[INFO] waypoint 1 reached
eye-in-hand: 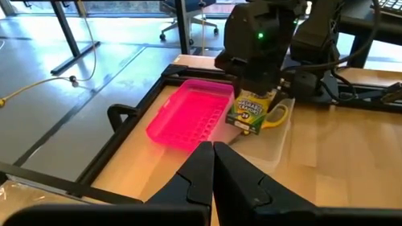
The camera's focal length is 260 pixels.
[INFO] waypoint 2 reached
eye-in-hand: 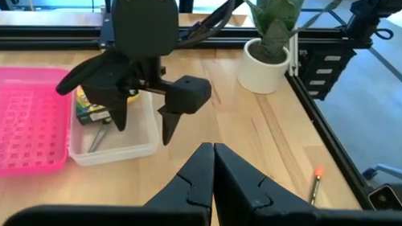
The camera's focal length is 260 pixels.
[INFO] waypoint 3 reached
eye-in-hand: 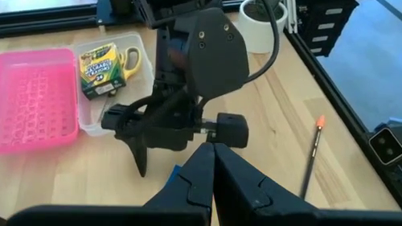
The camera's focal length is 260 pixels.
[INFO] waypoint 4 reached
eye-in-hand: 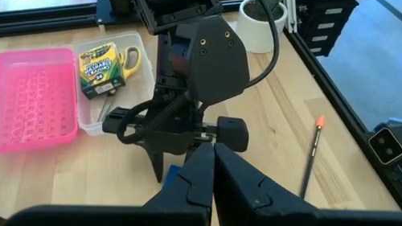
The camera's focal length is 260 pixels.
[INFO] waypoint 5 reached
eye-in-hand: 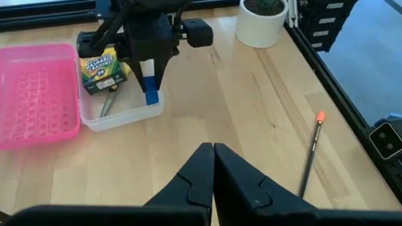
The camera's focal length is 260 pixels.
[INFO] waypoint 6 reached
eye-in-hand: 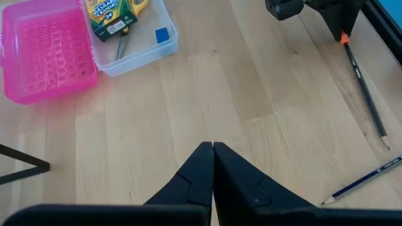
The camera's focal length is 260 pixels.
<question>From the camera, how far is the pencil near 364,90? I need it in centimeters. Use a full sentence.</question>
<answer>Relative to the camera, the pencil near 364,90 sits at a depth of 35.5 cm.</answer>
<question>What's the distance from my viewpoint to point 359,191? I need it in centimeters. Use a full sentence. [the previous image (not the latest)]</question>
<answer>Point 359,191 is at a depth of 37.5 cm.</answer>
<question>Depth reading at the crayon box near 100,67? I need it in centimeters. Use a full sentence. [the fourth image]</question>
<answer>The estimated depth of the crayon box near 100,67 from the camera is 45.9 cm.</answer>
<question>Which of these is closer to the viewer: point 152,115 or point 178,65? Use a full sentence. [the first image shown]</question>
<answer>Of point 152,115 and point 178,65, the shallower in depth is point 152,115.</answer>
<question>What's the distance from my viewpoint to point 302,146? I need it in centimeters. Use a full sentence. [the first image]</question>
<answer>The camera sees point 302,146 at a depth of 51.1 cm.</answer>
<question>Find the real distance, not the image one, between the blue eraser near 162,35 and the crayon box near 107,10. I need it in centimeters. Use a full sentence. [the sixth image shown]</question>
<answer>distance from the blue eraser near 162,35 to the crayon box near 107,10 is roughly 10.3 cm</answer>
